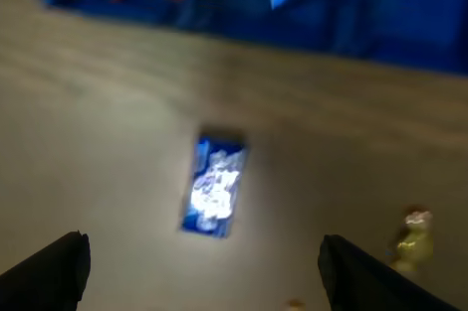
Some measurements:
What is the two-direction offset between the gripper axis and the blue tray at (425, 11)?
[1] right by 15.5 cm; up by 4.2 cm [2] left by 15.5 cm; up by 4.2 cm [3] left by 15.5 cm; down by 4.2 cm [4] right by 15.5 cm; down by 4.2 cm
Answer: 1
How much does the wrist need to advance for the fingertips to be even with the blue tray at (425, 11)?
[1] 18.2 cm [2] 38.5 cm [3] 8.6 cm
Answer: 1
